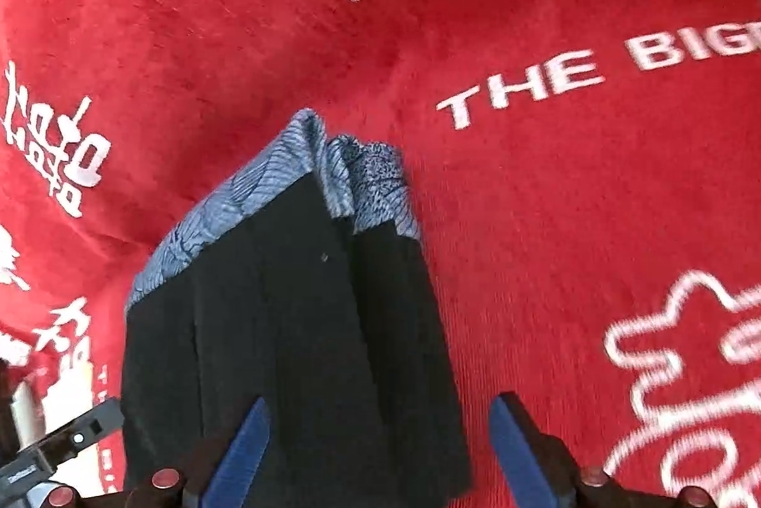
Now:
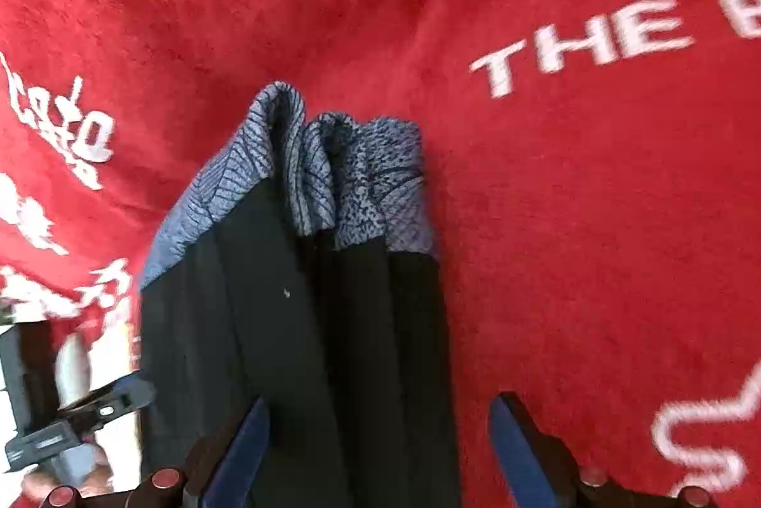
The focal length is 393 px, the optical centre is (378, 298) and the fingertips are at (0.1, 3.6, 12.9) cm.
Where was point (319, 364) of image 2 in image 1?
[356, 323]
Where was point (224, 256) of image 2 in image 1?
[259, 241]
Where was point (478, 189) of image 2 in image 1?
[449, 196]
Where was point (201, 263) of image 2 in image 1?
[225, 255]
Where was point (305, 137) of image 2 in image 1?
[329, 150]
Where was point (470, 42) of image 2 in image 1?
[435, 88]
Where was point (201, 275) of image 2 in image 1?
[224, 266]
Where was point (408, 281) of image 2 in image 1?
[408, 258]
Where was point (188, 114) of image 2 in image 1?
[183, 144]
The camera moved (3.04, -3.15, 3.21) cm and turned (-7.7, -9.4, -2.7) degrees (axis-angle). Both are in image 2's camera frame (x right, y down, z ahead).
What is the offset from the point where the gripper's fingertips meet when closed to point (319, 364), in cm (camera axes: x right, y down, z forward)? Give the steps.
Same point in image 1: (356, 323)
Lens distortion: small
Without the rotation = (356, 323) rotated by (7.7, 9.4, 2.7) degrees = (421, 270)
Parallax in x = 421 - 319 = 102 px
Pixels from centre = 421 - 378 = 43 px
Depth = (focal length * move right - pixels from centre * move ahead) / parallax = (393 * 3.04 - 43 * 3.21) / 102 = (1194.72 - 138.03) / 102 = 1056.69 / 102 = 10.4 cm
Right of the camera = (x - centre x) * depth / focal length = (319 - 378) * 10.4 / 393 = -1.6 cm
Down from the camera = (y - centre y) * depth / focal length = (364 - 298) * 10.4 / 393 = 1.7 cm
Offset = (right, down, depth) - fingertips = (-1.6, 1.7, 10.4) - (0.1, 3.6, 12.9) = (-1.7, -1.9, -2.5) cm
Between the fingers? no
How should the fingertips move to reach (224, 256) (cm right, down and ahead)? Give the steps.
Same point in image 1: (259, 241)
Lens distortion: small
Without the rotation = (259, 241) rotated by (7.7, 9.4, 2.7) degrees = (328, 185)
Parallax in x = 328 - 224 = 104 px
Pixels from centre = 328 - 378 = -50 px
Depth = (focal length * move right - pixels from centre * move ahead) / parallax = (393 * 3.04 - (-50) * 3.21) / 104 = (1194.72 - (-160.5)) / 104 = 1355.22 / 104 = 13.0 cm
Right of the camera ~ -5.4 cm
Down from the camera ~ -1.5 cm
Offset = (right, down, depth) - fingertips = (-5.4, -1.5, 13.0) - (0.1, 3.6, 12.9) = (-5.5, -5.1, 0.1) cm
Between the fingers? no
